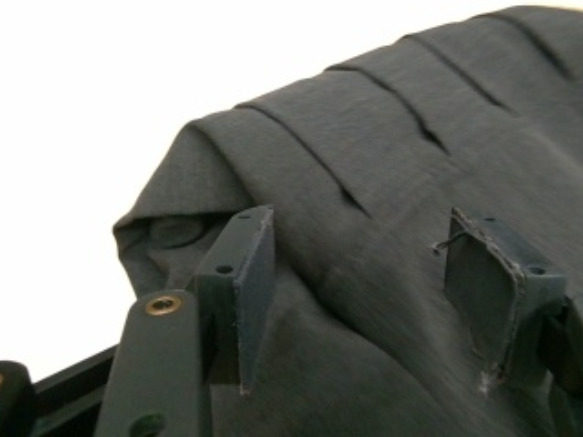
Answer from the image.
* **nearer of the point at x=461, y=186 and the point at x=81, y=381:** the point at x=81, y=381
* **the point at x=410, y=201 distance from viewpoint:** 136 mm
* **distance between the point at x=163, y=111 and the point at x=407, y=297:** 176 mm
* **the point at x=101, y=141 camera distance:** 211 mm
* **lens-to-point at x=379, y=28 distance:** 293 mm
